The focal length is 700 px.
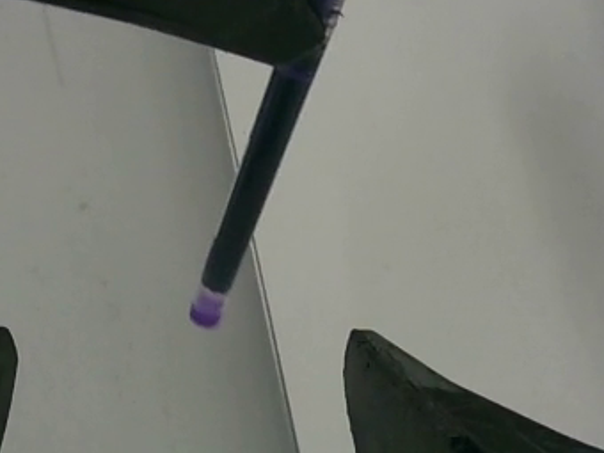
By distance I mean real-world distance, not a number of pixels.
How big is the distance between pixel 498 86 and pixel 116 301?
40.6 centimetres

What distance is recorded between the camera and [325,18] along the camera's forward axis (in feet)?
0.47

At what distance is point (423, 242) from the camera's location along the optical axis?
41.2cm

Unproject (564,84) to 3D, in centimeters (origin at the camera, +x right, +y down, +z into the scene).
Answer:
(11.2, -6.1, 32.1)

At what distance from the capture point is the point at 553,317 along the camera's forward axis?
0.33 meters

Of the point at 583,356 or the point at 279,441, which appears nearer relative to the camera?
the point at 583,356

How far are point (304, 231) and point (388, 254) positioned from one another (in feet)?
0.35

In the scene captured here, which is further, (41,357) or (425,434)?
(41,357)

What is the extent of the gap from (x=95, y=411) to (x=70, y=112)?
0.29 m

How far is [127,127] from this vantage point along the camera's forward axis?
0.69 meters

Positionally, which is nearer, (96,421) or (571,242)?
(571,242)

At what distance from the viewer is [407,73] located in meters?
0.41

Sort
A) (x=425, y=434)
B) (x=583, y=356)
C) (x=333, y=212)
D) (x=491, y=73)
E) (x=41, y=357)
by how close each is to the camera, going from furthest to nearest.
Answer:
1. (x=41, y=357)
2. (x=333, y=212)
3. (x=491, y=73)
4. (x=583, y=356)
5. (x=425, y=434)

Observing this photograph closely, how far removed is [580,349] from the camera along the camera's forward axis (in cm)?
32.1

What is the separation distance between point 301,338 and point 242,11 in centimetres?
43.4

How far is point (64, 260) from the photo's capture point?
62.2cm

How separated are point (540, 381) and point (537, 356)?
0.039ft

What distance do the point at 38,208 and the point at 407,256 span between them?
1.218 ft

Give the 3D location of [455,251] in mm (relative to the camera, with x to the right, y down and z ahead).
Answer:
(82, 14, 390)

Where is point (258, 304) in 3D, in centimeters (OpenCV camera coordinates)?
(-4.4, 7.7, 68.3)

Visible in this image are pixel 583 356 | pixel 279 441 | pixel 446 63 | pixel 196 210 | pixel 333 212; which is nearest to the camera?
pixel 583 356

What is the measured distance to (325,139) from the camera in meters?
0.50

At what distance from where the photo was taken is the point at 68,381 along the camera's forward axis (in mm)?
587
